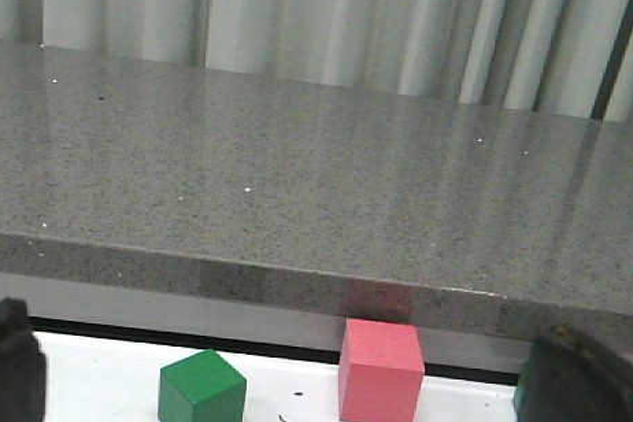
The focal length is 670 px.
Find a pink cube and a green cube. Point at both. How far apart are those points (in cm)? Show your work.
Pink cube: pixel (382, 359), depth ≈ 53.0 cm
Green cube: pixel (203, 391), depth ≈ 49.0 cm
Gap across the image ≈ 13.6 cm
Depth gap = 53.0 − 49.0 = 4.0 cm
Total distance = √(gap across the image² + depth gap²) = √(13.6² + 4.0²) = 14.2 cm
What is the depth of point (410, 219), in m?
0.690
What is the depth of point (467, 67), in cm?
112.2
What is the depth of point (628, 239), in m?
0.714
